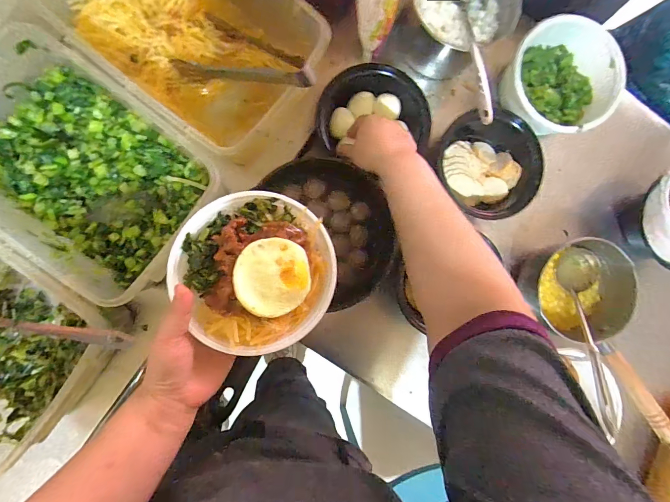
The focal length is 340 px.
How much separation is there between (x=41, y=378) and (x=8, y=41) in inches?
16.18

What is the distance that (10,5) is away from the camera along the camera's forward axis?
377 mm

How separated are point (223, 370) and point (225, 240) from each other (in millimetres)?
141

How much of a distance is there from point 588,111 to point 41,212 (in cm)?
81.4

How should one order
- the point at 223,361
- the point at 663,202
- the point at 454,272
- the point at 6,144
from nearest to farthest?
1. the point at 454,272
2. the point at 223,361
3. the point at 6,144
4. the point at 663,202

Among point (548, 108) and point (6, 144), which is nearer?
point (6, 144)

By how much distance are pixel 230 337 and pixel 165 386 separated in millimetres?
69

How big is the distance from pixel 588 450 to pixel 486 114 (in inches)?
15.01

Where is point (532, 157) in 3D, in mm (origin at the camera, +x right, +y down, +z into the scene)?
(305, -144, 523)

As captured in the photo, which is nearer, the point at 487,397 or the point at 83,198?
the point at 487,397

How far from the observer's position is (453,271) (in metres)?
0.314

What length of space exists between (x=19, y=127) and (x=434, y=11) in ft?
1.897

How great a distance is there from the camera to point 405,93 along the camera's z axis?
1.675 feet

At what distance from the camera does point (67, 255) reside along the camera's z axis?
1.322 ft

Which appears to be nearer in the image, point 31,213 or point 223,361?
point 223,361

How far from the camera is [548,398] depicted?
0.715 ft

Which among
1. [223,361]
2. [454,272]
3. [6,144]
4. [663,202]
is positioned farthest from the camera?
[663,202]

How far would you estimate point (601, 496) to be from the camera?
17.1 centimetres

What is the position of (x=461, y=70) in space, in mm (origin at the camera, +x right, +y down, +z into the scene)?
(215, -307, 573)

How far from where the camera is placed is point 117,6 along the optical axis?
435mm

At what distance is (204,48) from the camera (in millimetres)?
465

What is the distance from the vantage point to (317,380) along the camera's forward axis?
1.288 metres

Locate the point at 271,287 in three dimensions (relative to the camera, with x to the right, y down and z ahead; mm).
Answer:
(-62, 35, 327)
